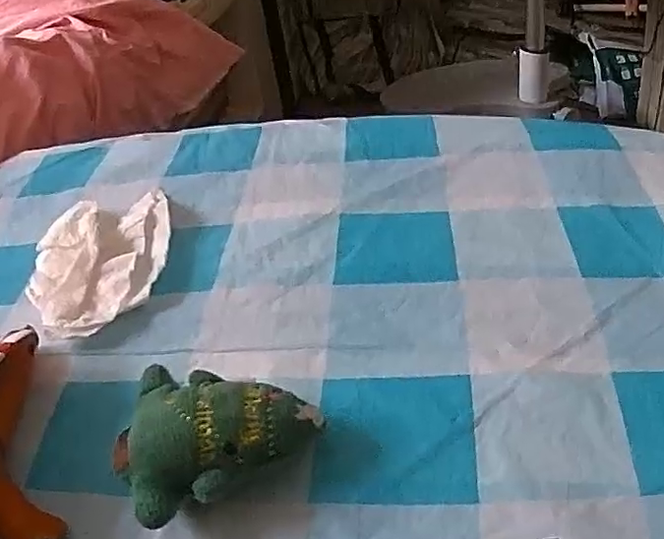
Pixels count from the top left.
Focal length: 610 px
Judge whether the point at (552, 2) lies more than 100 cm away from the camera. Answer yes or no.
yes
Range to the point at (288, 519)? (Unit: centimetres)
about 18.0 cm
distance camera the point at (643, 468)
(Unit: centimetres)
about 17.8 cm
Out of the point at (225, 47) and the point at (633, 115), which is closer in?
the point at (225, 47)
